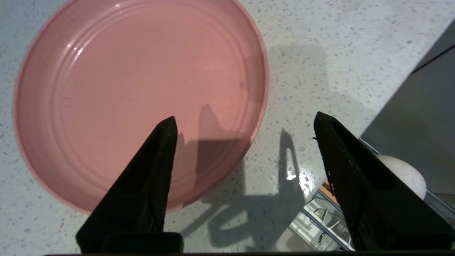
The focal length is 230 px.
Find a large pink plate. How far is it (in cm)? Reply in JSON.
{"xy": [135, 61], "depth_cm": 20.1}
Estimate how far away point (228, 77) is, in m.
0.190
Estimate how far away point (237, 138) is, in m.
0.175
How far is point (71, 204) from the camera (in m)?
0.156
